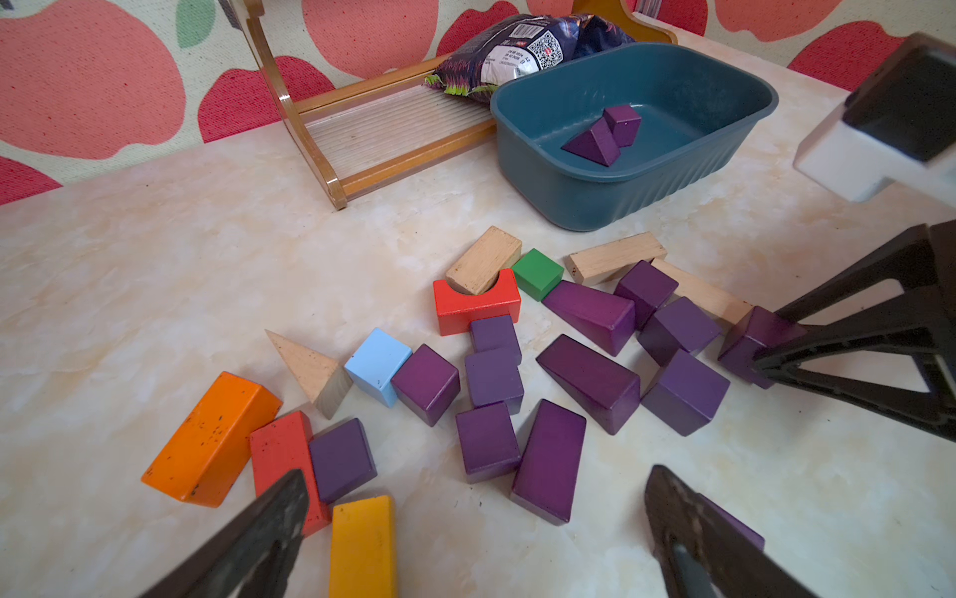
Quick question: the light blue block at x=383, y=354 or the green cube at x=536, y=270, which is farther from the gripper's fingertips?

the green cube

Measured from the gripper's fingertips, which is closer: the purple brick at x=599, y=382 or the orange block at x=194, y=472?

the purple brick

